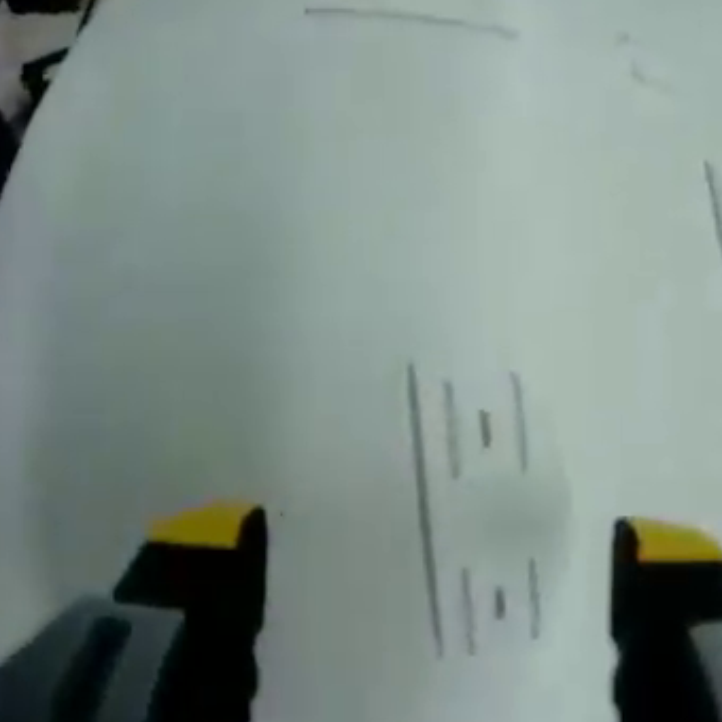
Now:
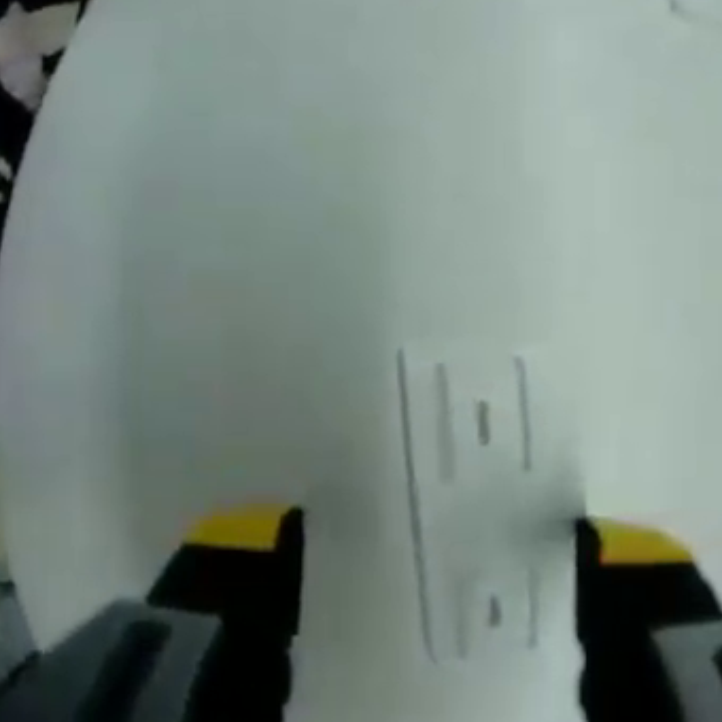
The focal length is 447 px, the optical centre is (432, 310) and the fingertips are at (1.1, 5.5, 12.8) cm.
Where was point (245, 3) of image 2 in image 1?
[247, 39]
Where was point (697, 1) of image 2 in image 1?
[652, 68]
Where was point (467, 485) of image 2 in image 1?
[474, 485]
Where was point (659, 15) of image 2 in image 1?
[617, 80]
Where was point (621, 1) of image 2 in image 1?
[585, 66]
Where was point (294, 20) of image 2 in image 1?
[294, 61]
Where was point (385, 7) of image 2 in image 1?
[378, 58]
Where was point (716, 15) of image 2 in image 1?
[669, 81]
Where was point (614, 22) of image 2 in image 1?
[580, 85]
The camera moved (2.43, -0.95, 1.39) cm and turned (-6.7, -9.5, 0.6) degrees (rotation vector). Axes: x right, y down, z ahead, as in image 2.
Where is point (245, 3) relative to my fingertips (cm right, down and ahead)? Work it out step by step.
In image 1: (247, 39)
Lens distortion: too large to triangulate
Estimated depth: about 13.5 cm
Right of the camera: about -7.5 cm
Down from the camera: about -12.3 cm
Offset = (right, down, depth) - fingertips = (-7.5, -12.3, 13.5) - (1.1, 5.5, 12.8) = (-8.6, -17.8, 0.7) cm
Between the fingers? no
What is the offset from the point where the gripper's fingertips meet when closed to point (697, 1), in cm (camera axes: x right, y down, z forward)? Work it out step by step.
In image 1: (652, 68)
Lens distortion: too large to triangulate
Estimated depth: about 13.6 cm
Right of the camera: about 11.8 cm
Down from the camera: about -13.8 cm
Offset = (right, down, depth) - fingertips = (11.8, -13.8, 13.6) - (1.1, 5.5, 12.8) = (10.7, -19.3, 0.8) cm
Between the fingers? no
